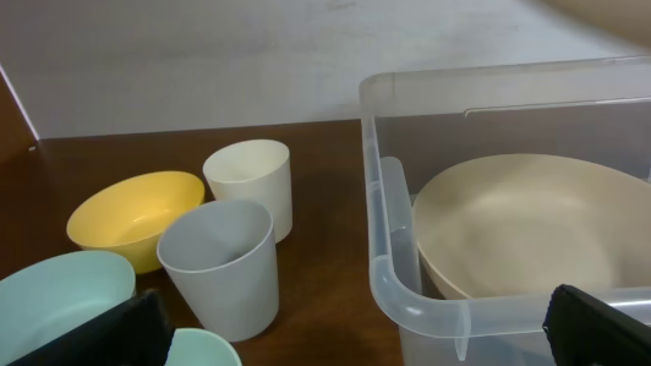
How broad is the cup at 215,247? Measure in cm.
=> 6.7 centimeters or so.
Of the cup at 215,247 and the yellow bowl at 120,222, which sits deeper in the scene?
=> The yellow bowl is farther.
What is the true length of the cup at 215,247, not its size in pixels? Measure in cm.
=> I'd put the cup at 215,247 at 9.9 centimeters.
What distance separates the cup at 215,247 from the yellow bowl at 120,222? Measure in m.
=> Looks like 0.169 meters.
